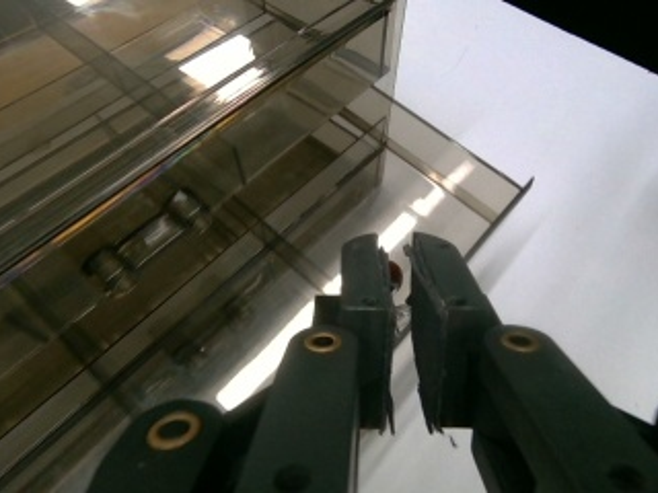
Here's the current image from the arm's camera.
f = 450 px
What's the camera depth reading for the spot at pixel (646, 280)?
0.209 m
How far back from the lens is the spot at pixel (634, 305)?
0.203 m
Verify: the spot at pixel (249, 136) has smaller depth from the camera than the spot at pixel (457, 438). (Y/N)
Y
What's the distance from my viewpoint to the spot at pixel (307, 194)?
0.182 m
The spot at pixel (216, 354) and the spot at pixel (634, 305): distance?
0.193 m
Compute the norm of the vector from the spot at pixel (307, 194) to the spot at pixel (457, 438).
0.115 m
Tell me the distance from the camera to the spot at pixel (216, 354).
0.193 m
